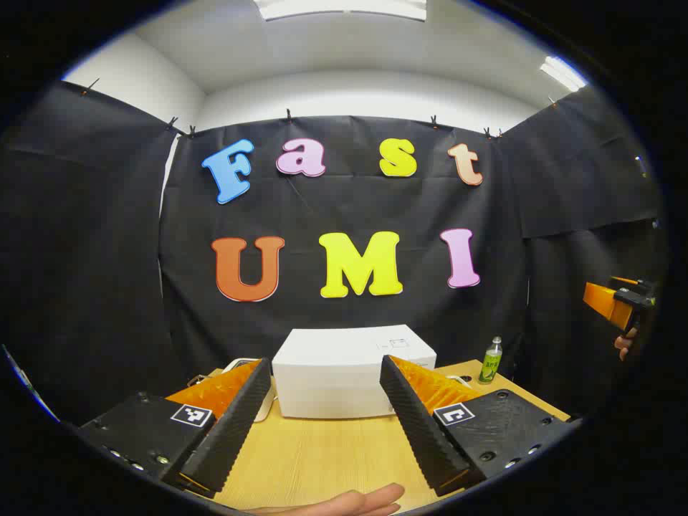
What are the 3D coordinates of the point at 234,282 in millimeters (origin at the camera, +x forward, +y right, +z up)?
(856, -445, -111)

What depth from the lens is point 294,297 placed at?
35.08 inches

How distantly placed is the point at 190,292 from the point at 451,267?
113.5cm

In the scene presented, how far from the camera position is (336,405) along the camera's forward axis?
0.477 metres

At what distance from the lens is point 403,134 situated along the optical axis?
1004 millimetres

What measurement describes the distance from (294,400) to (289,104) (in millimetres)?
1490

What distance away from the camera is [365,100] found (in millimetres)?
1031

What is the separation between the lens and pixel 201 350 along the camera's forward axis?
0.809 m

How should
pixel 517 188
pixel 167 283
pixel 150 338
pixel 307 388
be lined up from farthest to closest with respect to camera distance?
pixel 517 188 > pixel 167 283 > pixel 150 338 > pixel 307 388

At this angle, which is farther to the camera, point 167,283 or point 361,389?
point 167,283

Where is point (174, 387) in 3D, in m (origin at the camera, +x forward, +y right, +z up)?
(0.676, -0.772, -0.685)

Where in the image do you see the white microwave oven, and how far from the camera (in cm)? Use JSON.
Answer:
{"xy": [348, 373], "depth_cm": 47.6}

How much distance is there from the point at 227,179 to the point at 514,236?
1.454 metres

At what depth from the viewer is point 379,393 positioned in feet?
1.577

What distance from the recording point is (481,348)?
2.978 ft

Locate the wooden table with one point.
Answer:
(316, 459)

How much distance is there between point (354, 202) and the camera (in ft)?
3.147

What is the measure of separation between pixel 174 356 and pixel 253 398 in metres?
1.048
